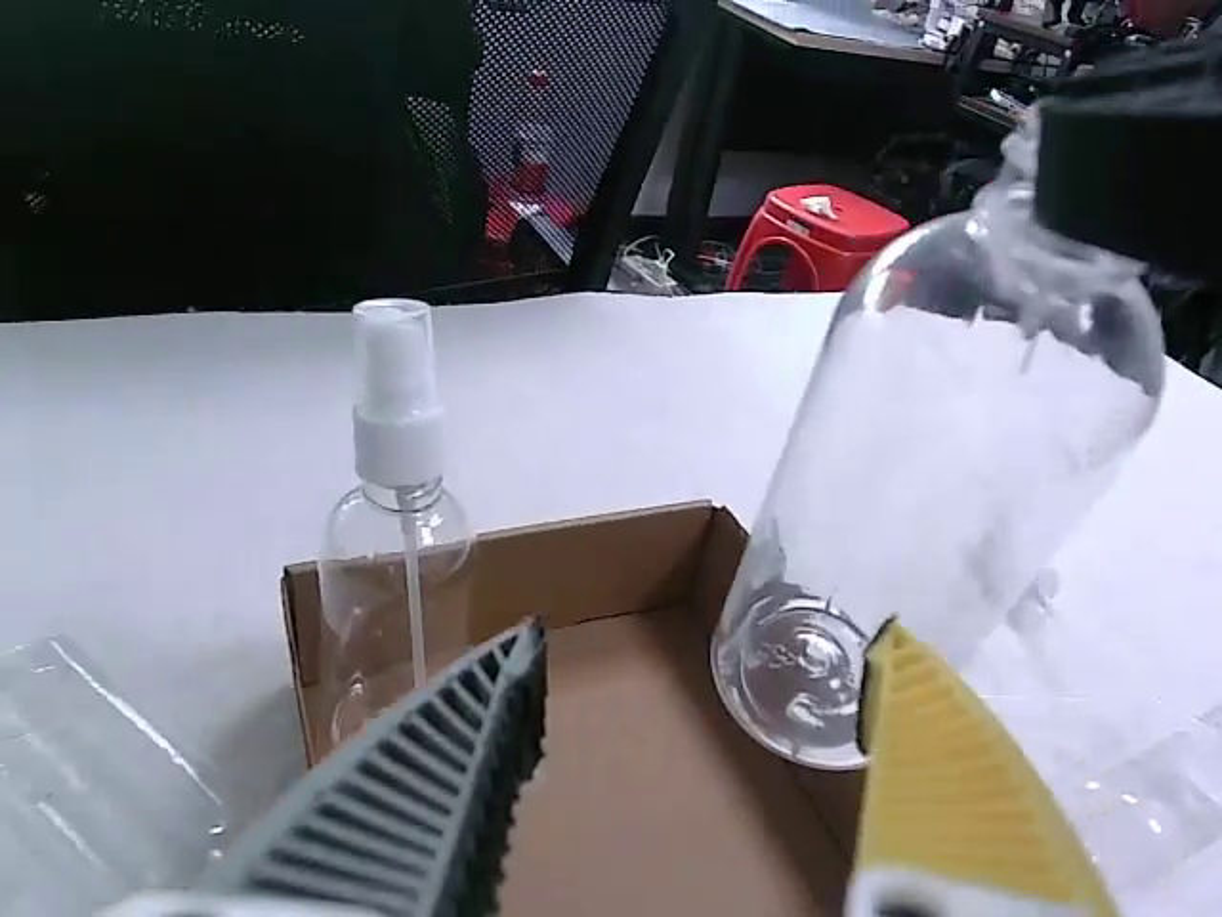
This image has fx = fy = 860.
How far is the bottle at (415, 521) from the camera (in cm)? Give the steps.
True size ≈ 3.7 cm
Edges: (327, 521), (466, 521)
Size in pixels = 466 - 327 = 139 px
Distance from the camera = focal length · true size / size in pixels = 860 · 3.7 / 139 = 22.9 cm
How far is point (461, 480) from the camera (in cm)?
41.5
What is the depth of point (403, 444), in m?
0.22
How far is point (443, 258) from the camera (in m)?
0.71
